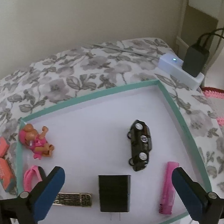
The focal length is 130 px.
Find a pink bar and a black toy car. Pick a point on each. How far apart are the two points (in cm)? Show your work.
Pink bar: at (167, 189), depth ≈ 16.2 cm
Black toy car: at (140, 145), depth ≈ 17.2 cm
Gap in the image plane ≈ 7.7 cm
Depth gap = 17.2 - 16.2 = 1.0 cm
Straight-line distance = √(gap in the image plane² + depth gap²) = √(7.7² + 1.0²) = 7.8 cm
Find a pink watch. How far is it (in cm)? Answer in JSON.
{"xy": [31, 176], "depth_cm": 18.1}
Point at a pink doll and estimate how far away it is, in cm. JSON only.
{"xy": [35, 141], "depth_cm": 18.8}
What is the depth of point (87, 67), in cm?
30.6
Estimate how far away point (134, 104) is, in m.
0.239
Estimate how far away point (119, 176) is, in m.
0.156
